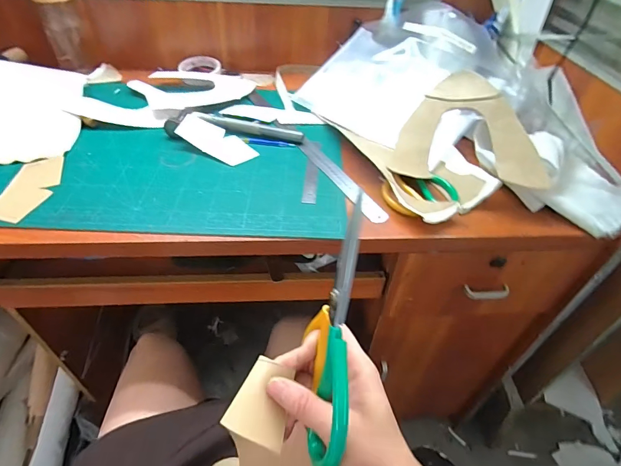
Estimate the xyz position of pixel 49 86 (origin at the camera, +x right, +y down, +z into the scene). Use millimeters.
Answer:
(-494, -277, 692)

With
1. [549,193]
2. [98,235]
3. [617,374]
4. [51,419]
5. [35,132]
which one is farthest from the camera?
[617,374]

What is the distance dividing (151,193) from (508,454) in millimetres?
1079

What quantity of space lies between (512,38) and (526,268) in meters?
0.48

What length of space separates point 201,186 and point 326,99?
1.075 ft

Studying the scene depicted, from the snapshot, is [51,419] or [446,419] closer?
[51,419]

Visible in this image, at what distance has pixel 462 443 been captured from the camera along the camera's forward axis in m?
0.96

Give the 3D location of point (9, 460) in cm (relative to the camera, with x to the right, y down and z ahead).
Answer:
(-61.6, 46.6, 74.8)

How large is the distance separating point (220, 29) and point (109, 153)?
16.12 inches

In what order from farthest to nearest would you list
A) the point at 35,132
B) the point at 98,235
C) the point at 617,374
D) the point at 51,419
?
1. the point at 617,374
2. the point at 51,419
3. the point at 35,132
4. the point at 98,235

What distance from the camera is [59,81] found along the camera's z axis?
0.71 metres

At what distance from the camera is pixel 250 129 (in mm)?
652

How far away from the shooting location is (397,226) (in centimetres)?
50.5

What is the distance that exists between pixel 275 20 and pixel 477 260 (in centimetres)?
66.3

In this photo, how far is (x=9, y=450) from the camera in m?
0.76

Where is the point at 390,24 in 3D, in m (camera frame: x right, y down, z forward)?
(0.171, -0.448, 0.789)

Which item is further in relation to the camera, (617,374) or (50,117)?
(617,374)

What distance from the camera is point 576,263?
0.54m

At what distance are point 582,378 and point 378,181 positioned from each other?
3.079 ft

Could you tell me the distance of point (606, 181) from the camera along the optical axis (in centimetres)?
52.3

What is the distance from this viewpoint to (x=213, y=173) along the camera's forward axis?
56.5 cm

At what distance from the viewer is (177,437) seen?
484 millimetres
